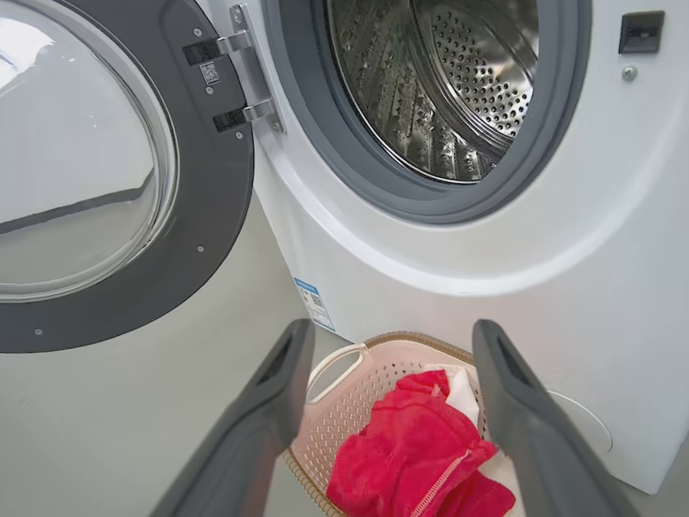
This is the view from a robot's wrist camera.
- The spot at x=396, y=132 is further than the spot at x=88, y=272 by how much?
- Just about 7.8 cm.
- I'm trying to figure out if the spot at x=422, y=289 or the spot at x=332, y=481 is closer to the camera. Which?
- the spot at x=332, y=481
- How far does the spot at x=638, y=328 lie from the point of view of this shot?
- Looks like 30.0 cm.
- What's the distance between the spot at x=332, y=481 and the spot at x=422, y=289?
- About 23.5 cm, straight-line.
